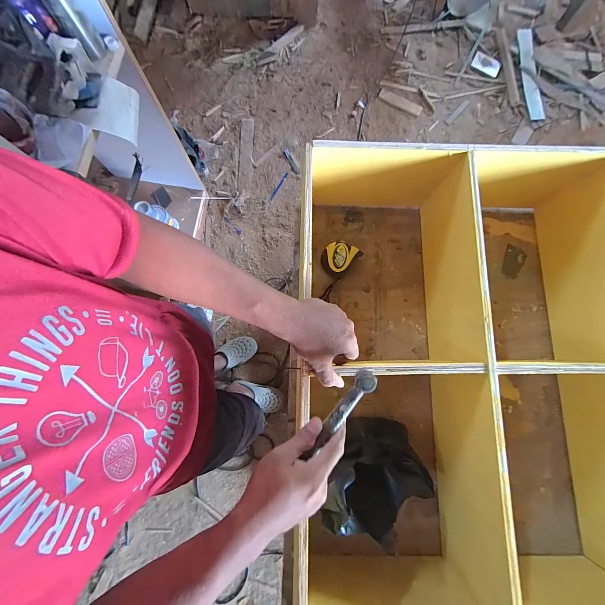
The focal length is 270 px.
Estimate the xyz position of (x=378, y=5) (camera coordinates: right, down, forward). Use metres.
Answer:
(0.543, -2.127, 1.953)

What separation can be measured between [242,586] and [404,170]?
183.8cm

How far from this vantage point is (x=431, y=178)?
57.1 centimetres

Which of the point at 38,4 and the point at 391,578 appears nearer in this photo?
the point at 391,578

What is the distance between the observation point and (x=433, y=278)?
0.611 m

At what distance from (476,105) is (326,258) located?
1.944m

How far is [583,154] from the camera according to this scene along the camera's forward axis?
50.4 cm

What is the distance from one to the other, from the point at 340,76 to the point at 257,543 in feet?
7.466

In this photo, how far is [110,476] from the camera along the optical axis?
0.796ft

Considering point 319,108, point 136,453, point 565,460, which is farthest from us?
point 319,108

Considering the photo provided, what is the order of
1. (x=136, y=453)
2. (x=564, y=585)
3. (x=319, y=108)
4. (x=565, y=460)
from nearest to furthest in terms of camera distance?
(x=136, y=453) → (x=564, y=585) → (x=565, y=460) → (x=319, y=108)

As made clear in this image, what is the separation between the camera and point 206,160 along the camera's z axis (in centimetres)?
163.2

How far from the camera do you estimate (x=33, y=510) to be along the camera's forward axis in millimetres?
180

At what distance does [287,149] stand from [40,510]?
1768 millimetres

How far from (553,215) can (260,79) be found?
189.8 centimetres

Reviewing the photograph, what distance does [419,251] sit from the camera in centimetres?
67.9

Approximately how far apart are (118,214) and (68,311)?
0.122 metres

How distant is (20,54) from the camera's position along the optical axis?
1.990 feet

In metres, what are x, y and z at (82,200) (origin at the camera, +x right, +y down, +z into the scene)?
(-0.210, -0.098, 0.261)

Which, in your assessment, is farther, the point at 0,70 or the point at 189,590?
the point at 0,70

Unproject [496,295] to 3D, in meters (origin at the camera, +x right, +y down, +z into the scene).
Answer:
(0.476, -0.016, 0.670)

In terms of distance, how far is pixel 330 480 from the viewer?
448mm

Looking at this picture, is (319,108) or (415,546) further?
(319,108)
